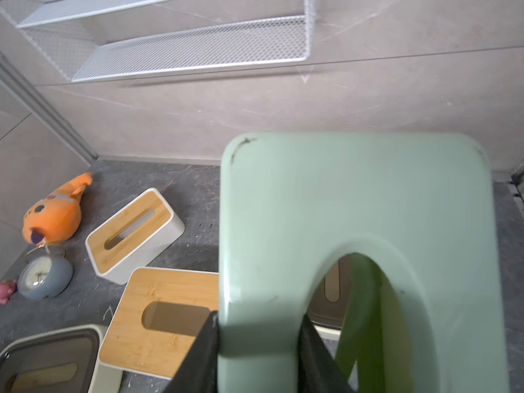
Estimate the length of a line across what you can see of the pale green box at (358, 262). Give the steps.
Actual span ≈ 10.7 cm
Edges: (218, 262), (498, 262)
Span in the image = 498 − 218 = 280 px
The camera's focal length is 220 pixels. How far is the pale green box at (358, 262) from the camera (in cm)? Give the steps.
Depth = focal length × actual span / span in the image = 220 × 10.7 / 280 = 8.4 cm
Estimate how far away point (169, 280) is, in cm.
35.7
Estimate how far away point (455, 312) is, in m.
0.082
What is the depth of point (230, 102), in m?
0.497
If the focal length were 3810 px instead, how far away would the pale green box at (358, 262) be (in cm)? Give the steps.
Depth = focal length × actual span / span in the image = 3810 × 10.7 / 280 = 145.6 cm
